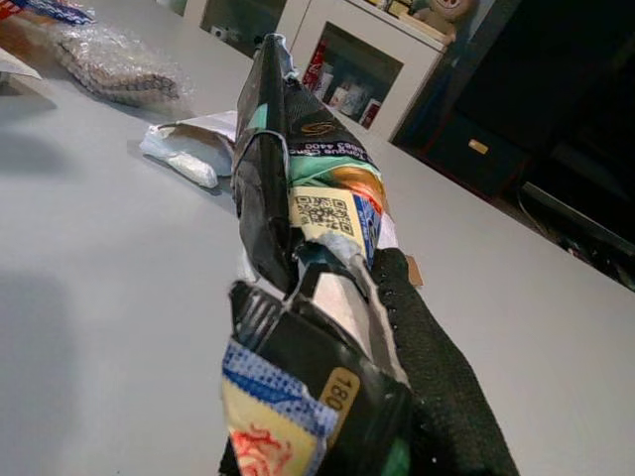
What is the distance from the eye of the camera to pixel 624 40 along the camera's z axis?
0.847m

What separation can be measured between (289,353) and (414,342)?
2.1 cm

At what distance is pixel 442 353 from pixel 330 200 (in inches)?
1.31

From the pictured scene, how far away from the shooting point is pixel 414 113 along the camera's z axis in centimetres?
108.1

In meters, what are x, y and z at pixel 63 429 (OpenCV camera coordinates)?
(-0.090, 0.073, 0.144)

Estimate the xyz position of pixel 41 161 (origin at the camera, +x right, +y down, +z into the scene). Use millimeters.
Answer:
(-175, -44, 257)

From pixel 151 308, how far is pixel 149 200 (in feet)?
0.322

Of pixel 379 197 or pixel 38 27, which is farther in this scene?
pixel 38 27

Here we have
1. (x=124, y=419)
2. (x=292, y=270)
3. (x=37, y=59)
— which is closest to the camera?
(x=292, y=270)

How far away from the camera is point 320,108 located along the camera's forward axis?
0.114m

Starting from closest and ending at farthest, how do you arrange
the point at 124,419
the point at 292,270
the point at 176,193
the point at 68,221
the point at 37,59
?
the point at 292,270 → the point at 124,419 → the point at 68,221 → the point at 176,193 → the point at 37,59

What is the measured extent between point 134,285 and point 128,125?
191 millimetres

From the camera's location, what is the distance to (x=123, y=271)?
21.4cm

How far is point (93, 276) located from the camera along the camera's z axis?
20.3cm

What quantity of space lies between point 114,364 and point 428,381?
0.154 meters

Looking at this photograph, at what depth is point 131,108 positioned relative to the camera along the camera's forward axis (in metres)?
0.371

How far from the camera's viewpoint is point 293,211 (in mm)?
72

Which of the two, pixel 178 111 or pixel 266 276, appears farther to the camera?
pixel 178 111

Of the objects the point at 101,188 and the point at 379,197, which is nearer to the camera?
the point at 379,197

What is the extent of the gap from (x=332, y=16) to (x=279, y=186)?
1.075 meters

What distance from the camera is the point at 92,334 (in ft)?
0.582

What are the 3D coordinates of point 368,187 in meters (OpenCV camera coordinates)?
(0.012, -0.009, 0.089)

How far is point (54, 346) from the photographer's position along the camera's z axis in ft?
0.544
